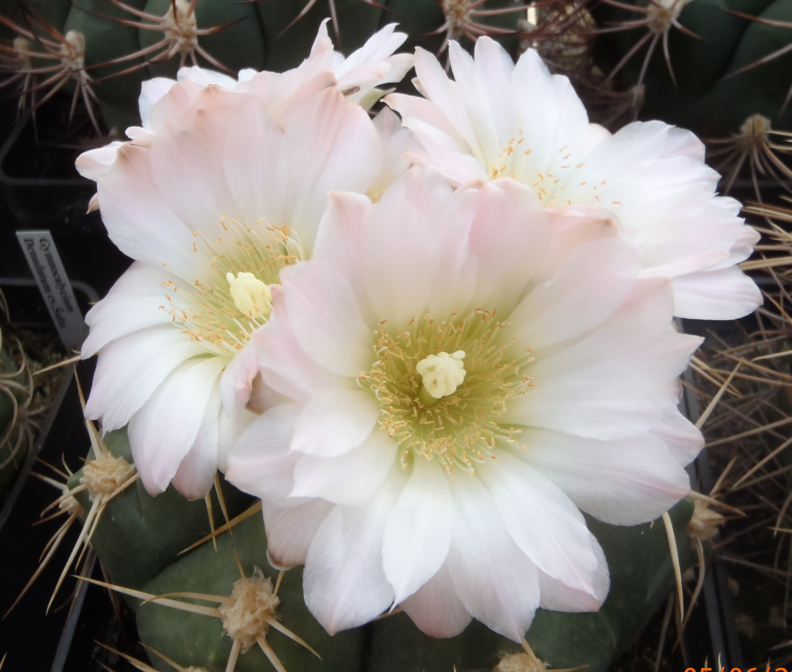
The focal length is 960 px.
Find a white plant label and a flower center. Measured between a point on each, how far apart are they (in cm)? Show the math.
White plant label: pixel (53, 286), depth ~ 19.0 cm
Flower center: pixel (446, 388), depth ~ 11.7 cm
Offset in the image plane ~ 7.6 cm
Depth offset = 19.0 - 11.7 = 7.3 cm
Total distance = sqrt(offset in the image plane**2 + depth offset**2) = sqrt(7.6**2 + 7.3**2) = 10.5 cm
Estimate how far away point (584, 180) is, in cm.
12.4
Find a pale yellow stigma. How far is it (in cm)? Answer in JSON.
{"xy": [250, 295], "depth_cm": 11.6}
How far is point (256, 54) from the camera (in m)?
0.179
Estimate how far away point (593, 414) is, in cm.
10.5
